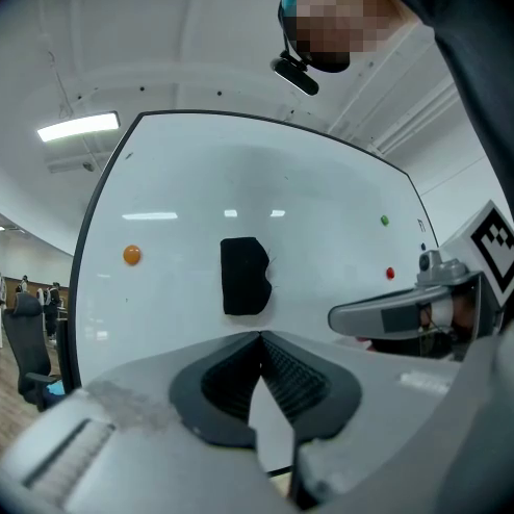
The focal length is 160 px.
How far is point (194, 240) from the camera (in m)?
0.249
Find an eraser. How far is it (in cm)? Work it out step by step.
Position in the image: (245, 277)
Endpoints: (244, 237), (248, 314)
Span in pixels = √((248 - 244)² + (314 - 237)²) = 77 px
True span ≈ 12.2 cm
Distance from the camera = focal length · true span / span in pixels = 160 · 12.2 / 77 = 25.4 cm
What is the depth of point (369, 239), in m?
0.332
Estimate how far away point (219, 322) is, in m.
0.218
